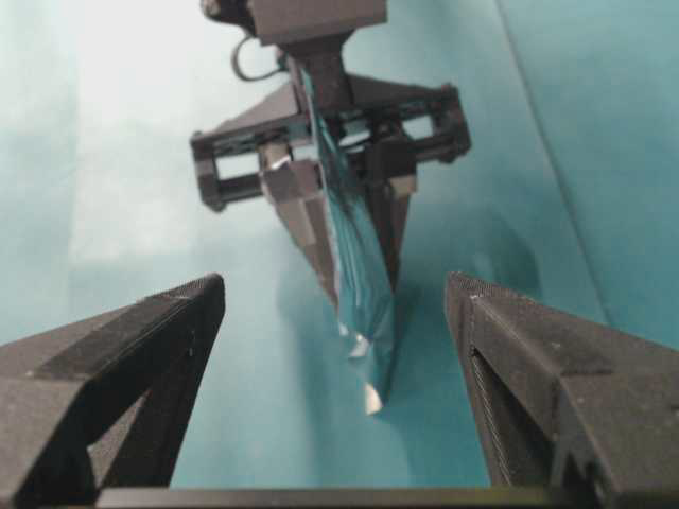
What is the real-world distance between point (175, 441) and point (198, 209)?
0.357 m

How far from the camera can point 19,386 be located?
89 mm

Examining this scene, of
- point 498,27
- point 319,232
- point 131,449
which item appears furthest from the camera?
point 498,27

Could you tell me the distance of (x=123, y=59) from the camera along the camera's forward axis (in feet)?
1.784

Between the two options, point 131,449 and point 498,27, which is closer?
point 131,449

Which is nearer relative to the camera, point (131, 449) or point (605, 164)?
point (131, 449)

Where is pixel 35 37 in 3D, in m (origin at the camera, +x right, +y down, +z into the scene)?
(-0.247, -0.187, 0.567)

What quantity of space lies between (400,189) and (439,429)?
0.137m

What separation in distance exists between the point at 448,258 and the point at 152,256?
0.638 feet

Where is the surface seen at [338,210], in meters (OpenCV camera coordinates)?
(0.002, -0.023, 0.297)

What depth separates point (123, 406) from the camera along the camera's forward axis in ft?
0.344

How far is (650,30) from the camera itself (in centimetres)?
50.5

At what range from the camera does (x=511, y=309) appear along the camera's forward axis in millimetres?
118

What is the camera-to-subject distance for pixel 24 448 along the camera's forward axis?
79mm

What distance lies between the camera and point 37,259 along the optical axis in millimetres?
468

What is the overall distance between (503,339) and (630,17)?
0.488 metres

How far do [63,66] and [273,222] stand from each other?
0.235 metres

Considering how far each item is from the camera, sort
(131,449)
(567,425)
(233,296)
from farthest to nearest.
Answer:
(233,296) → (131,449) → (567,425)

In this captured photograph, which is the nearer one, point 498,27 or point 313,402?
point 313,402

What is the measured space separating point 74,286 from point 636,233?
36.3 centimetres

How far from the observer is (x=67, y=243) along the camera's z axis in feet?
1.545

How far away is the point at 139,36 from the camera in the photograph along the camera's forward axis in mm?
553

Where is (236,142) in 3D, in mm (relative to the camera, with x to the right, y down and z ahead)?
(-52, -64, 361)
